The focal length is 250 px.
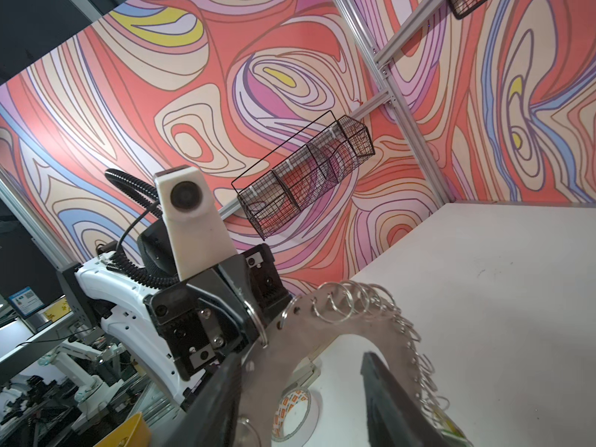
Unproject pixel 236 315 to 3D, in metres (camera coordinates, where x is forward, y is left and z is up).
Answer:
(0.145, 0.036, -0.049)

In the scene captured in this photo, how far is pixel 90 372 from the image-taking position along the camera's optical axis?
107.8cm

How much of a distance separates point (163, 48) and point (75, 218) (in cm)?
48.1

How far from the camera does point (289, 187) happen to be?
2.280 ft

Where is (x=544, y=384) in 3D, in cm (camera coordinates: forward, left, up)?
(28.0, -28.0, -17.1)

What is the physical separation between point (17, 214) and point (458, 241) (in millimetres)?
1097

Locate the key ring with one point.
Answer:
(330, 318)

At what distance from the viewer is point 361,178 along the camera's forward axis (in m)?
0.78

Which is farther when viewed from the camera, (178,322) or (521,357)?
(521,357)

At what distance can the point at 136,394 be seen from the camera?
1022mm

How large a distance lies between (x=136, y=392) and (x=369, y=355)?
1.30 m

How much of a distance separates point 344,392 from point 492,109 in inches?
24.38

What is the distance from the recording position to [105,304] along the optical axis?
42.2 cm

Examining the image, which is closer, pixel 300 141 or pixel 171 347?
pixel 171 347

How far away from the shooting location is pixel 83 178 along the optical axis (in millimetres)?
664

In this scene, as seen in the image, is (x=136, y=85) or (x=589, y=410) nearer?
(x=589, y=410)

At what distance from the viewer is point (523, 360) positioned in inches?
12.32

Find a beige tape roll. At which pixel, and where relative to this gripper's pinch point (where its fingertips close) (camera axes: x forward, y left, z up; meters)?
(295, 414), offset (0.351, 0.005, -0.266)

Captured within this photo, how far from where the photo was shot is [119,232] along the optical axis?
0.69 m
